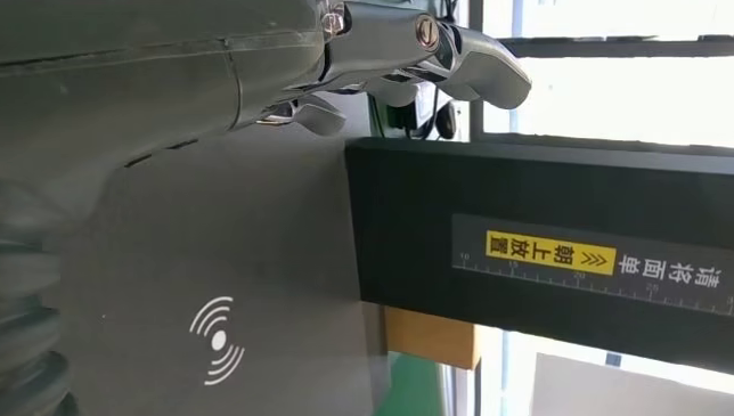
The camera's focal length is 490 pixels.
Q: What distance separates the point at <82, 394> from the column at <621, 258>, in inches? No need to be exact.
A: About 13 inches
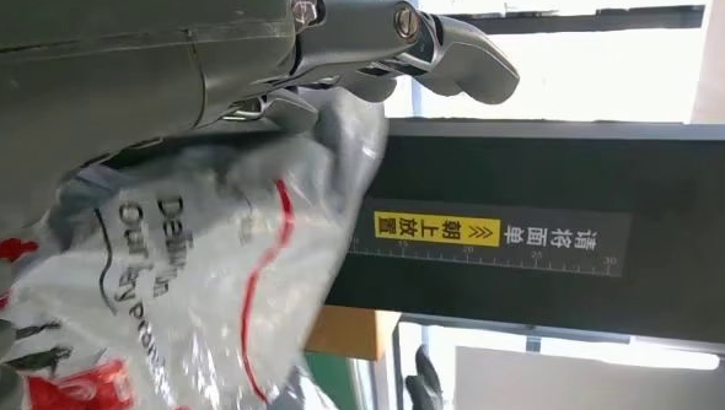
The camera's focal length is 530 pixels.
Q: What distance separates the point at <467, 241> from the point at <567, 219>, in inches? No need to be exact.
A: About 3 inches
